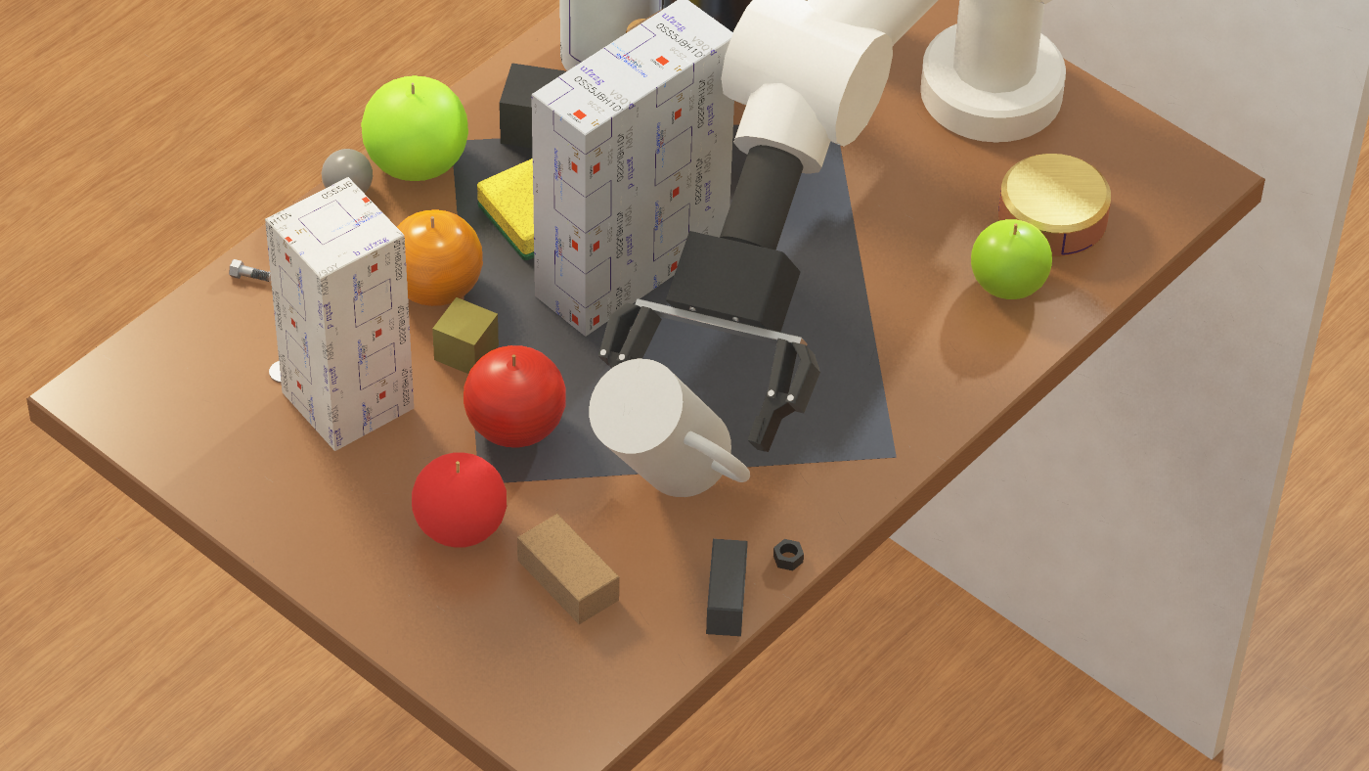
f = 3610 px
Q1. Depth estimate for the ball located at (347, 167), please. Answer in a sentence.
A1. Relative to the camera, the ball located at (347, 167) sits at a depth of 9.1 feet.

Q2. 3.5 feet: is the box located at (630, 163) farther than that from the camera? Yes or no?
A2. Yes

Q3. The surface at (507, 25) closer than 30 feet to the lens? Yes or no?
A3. Yes

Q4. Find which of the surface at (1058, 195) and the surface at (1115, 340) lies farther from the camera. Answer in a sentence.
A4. Comparing how far the surface at (1058, 195) and the surface at (1115, 340) are from the camera, the farther is the surface at (1115, 340).

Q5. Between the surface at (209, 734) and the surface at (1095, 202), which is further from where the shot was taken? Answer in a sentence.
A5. Comparing the surface at (1095, 202) with the surface at (209, 734), the object at greater depth is the surface at (209, 734).

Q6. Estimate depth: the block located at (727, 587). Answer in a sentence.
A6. The block located at (727, 587) has a depth from the camera of 8.3 feet.

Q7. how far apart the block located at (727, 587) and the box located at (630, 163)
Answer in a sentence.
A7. distance from the block located at (727, 587) to the box located at (630, 163) is roughly 1.1 feet

